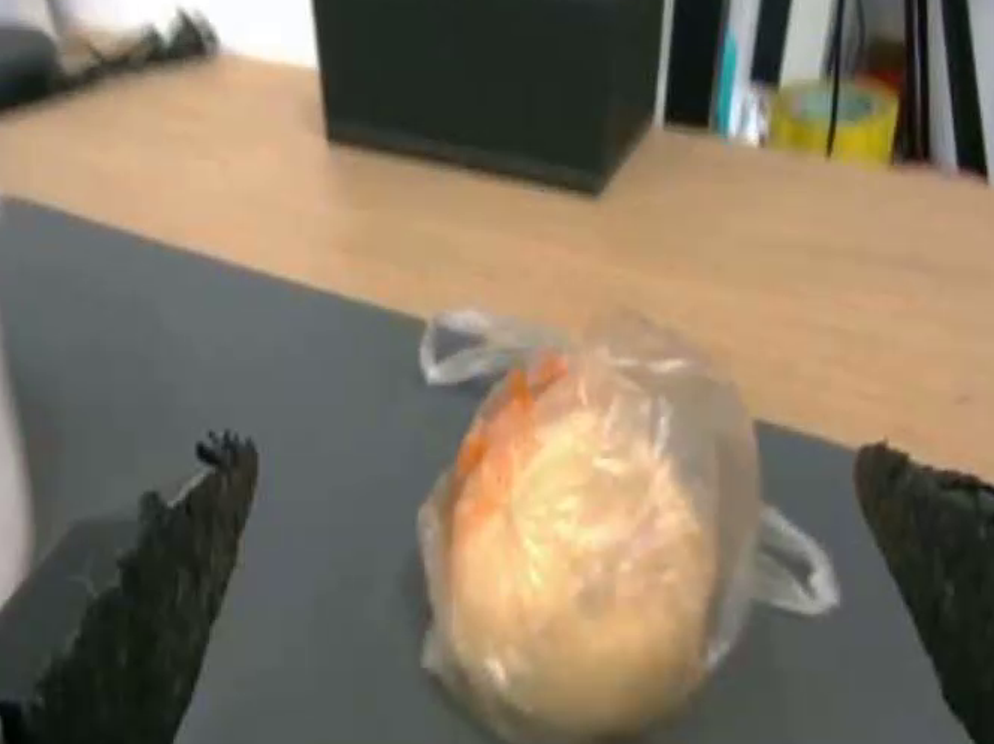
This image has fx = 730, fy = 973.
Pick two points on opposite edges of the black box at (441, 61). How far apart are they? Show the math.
True size ≈ 23.5 cm
Edges: (317, 61), (662, 61)
Size in the image = 662 - 317 = 345 px
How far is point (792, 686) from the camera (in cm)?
20.4
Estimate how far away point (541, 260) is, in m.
0.387
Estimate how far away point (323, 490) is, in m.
0.264
